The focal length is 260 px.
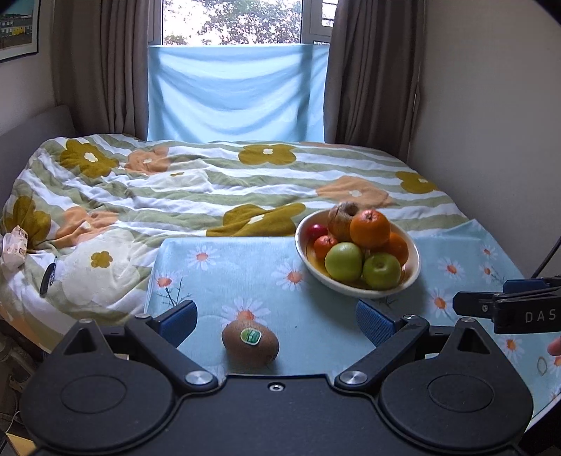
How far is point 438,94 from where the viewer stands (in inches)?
40.36

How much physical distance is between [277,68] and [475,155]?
117.8 centimetres

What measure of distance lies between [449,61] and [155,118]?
68.31 inches

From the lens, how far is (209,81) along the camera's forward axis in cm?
130.7

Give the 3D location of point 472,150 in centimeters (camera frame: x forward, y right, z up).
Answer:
(88.7, 89.6, 42.5)

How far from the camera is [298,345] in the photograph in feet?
0.93

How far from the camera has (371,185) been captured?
96.9 cm

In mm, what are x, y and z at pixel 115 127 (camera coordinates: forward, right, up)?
(1242, -963, 694)

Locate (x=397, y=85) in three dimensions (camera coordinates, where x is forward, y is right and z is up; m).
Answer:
(1.219, 0.716, 0.938)

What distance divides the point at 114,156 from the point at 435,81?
5.689ft

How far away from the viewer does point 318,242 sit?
1.248 feet

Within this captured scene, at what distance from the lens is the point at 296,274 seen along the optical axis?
0.37 metres

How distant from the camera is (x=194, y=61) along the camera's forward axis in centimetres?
121.4

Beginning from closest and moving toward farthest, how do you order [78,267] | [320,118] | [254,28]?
1. [78,267]
2. [254,28]
3. [320,118]

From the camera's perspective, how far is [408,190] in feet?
3.23

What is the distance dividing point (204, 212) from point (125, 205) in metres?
0.33

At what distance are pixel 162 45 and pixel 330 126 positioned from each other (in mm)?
1156

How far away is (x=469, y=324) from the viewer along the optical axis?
0.08 metres

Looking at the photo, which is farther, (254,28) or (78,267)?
(254,28)

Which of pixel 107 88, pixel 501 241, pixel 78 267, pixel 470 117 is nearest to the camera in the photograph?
pixel 78 267

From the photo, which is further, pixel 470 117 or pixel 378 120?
pixel 378 120

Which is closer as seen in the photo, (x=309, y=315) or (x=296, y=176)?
(x=309, y=315)

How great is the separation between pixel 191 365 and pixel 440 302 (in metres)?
0.39
